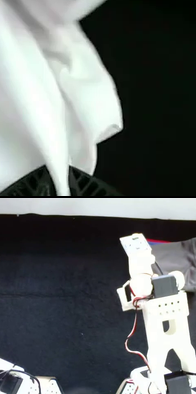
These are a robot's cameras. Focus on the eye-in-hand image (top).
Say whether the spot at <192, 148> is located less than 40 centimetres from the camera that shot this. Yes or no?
Yes
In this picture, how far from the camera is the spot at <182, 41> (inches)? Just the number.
6.0
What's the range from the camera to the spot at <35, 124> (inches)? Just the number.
5.6
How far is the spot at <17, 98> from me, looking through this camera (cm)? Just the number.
14.4
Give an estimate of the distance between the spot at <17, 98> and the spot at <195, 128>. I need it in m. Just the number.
0.071
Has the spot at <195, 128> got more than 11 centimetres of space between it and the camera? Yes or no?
Yes
